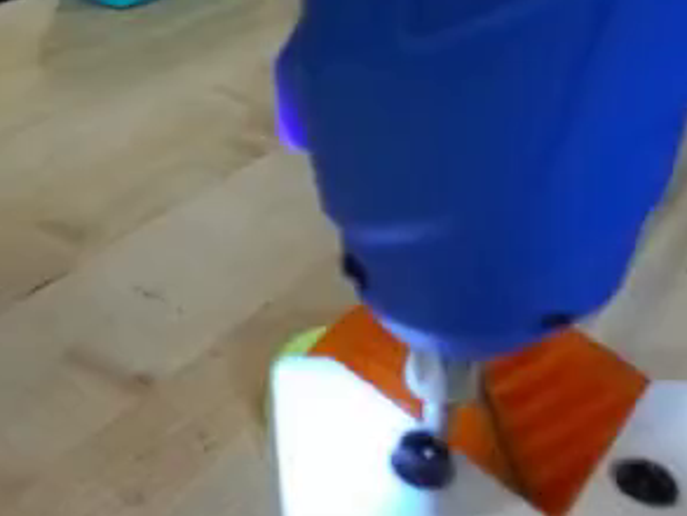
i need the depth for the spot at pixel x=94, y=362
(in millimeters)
Roughly 378 millimeters.
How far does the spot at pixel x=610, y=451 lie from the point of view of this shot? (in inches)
It's 4.0 inches away.
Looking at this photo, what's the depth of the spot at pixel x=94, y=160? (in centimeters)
50.7 centimeters from the camera.
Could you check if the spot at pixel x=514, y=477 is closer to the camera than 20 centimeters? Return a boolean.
true
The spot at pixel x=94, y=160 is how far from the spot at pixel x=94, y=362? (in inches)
Best guess: 6.8 inches.
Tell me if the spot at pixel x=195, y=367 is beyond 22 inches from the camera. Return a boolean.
false
